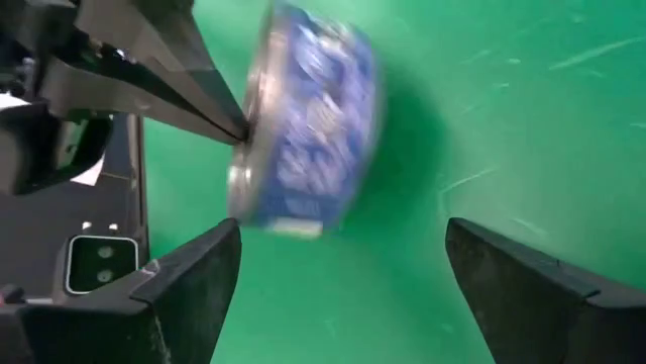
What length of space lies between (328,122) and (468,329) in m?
0.080

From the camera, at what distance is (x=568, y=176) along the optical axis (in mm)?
97

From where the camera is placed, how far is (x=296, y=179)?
0.371ft

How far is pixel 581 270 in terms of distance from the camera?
7.1 cm

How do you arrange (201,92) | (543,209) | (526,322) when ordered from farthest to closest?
(201,92), (543,209), (526,322)

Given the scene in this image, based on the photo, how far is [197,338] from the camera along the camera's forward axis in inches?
2.90

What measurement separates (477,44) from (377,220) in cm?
7.9

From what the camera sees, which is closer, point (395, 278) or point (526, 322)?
point (526, 322)

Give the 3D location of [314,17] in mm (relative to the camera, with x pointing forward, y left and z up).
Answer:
(123, 3, 60)

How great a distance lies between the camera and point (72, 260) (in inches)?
8.40

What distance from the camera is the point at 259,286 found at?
16.8cm

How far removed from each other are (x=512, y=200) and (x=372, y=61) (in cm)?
6.7

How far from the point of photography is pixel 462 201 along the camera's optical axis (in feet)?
0.377

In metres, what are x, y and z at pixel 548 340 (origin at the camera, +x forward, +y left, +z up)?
(0.067, -0.047, -0.033)

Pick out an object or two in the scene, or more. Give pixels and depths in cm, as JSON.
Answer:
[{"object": "can", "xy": [304, 132], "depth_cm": 11.0}]

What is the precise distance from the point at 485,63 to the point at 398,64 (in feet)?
0.125

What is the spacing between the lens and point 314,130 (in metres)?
0.110

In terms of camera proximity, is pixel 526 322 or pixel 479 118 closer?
pixel 526 322
